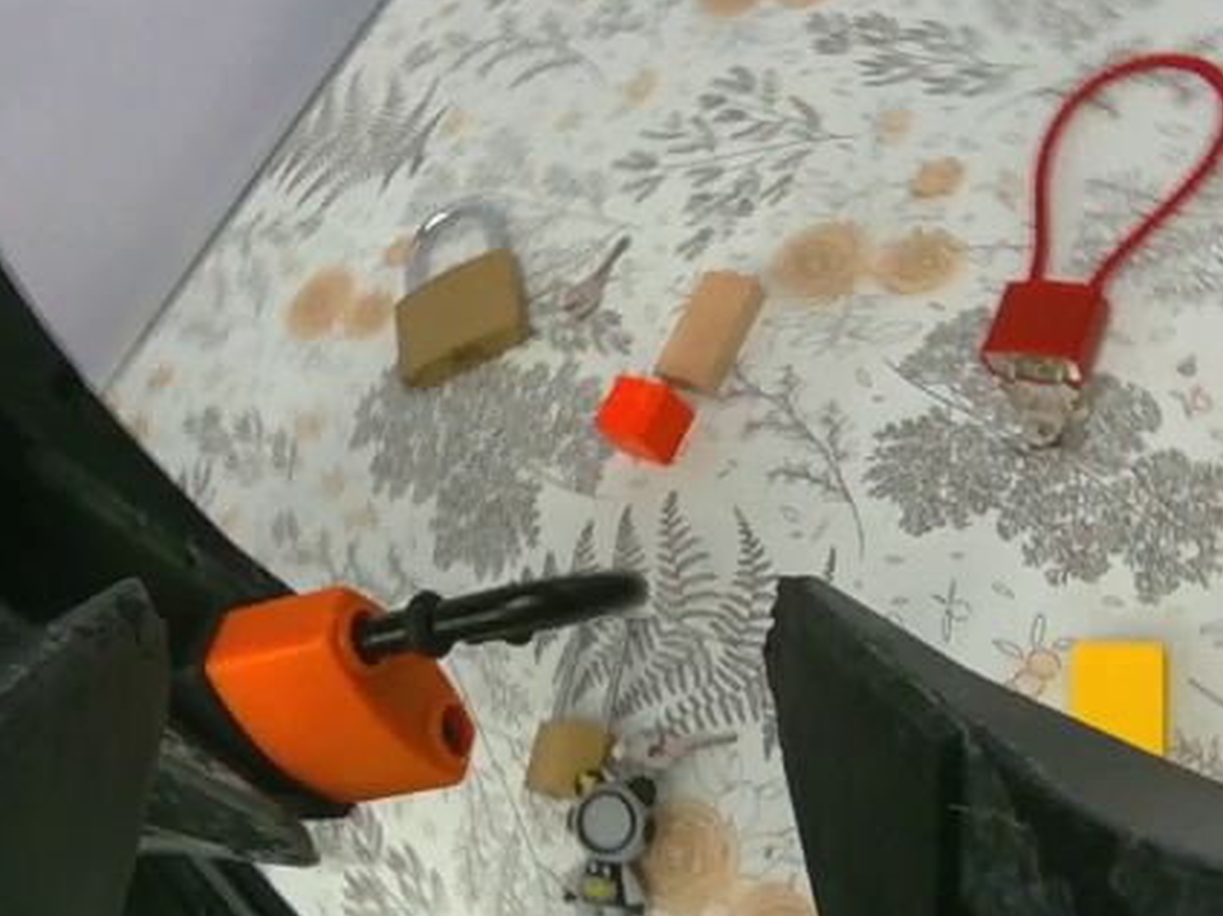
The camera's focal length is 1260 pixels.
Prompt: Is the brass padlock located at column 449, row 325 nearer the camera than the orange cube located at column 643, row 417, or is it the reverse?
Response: orange cube

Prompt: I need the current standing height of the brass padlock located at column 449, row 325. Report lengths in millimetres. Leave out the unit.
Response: 16

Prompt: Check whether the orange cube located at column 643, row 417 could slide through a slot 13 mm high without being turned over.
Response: Nope.

